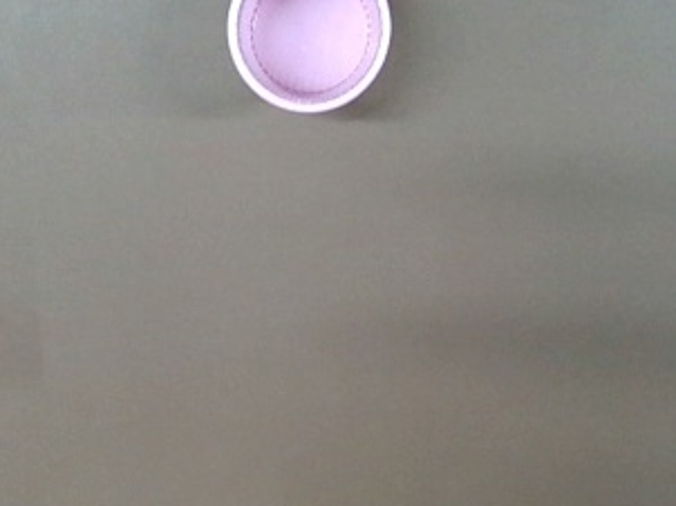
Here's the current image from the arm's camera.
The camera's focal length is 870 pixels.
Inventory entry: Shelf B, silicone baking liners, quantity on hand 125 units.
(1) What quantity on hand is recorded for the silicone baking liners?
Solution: 125 units
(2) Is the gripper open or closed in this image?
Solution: No gripper fingers or jaws are visible in the image, so it cannot be determined whether the gripper is open or closed.
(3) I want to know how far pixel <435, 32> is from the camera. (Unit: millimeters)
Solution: It's about 582 mm away.
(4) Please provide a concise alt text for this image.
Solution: A round, open container with a pink interior and a white rim is partly visible at the top of a plain grey-brown surface.
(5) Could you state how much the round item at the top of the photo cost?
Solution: The price of the item cannot be determined from the photo.
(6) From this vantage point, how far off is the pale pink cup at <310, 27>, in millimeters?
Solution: The depth is 567 mm.
